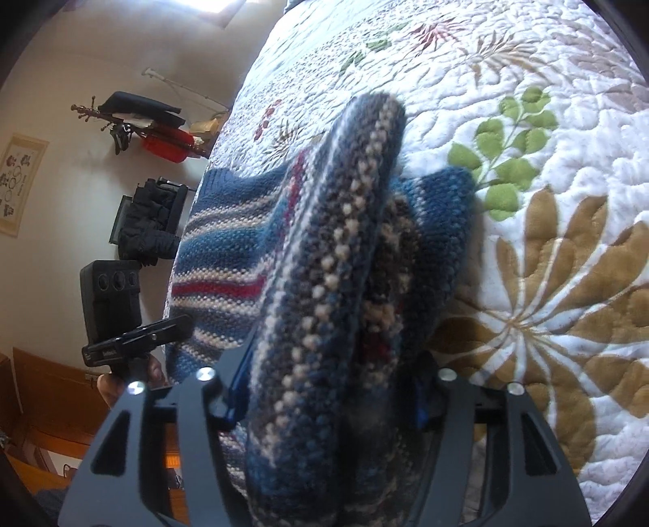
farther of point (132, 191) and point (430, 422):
point (132, 191)
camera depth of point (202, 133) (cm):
190.2
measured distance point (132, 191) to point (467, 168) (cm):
238.2
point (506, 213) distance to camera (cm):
9.9
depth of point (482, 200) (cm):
10.7
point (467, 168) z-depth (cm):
10.4
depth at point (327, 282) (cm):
6.9
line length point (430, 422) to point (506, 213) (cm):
10.2
